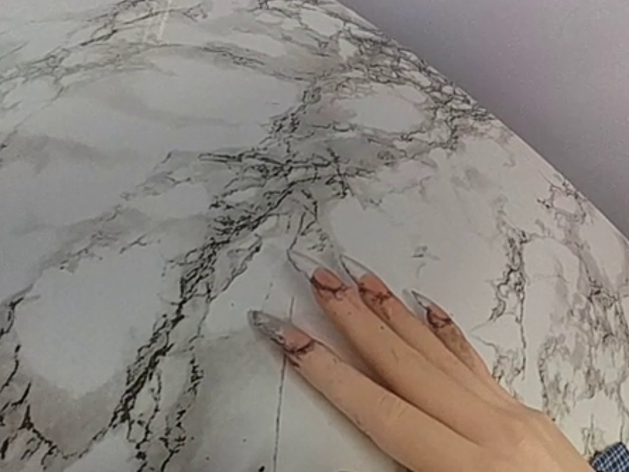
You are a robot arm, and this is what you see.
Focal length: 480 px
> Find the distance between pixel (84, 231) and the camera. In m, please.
It's roughly 0.163 m from the lens.
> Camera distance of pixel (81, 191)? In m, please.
Around 0.173 m.
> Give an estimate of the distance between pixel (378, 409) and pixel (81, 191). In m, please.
They're about 0.137 m apart.
